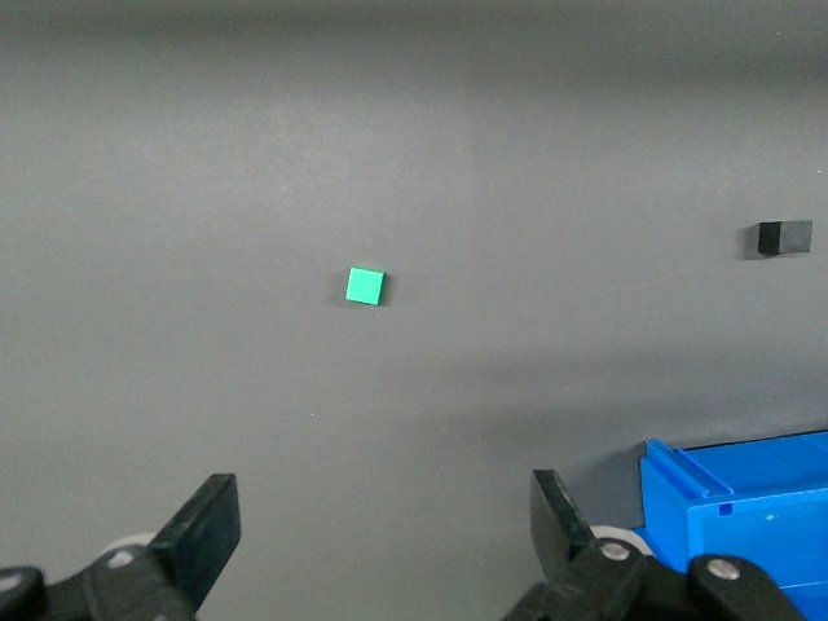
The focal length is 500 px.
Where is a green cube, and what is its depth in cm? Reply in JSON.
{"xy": [368, 286], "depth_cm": 57.1}
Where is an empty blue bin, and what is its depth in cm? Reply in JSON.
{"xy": [738, 505], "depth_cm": 46.4}
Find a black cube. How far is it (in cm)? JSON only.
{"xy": [773, 239], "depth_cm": 56.4}
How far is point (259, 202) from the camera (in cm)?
56.8
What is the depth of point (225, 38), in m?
0.543
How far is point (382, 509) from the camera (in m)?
0.621
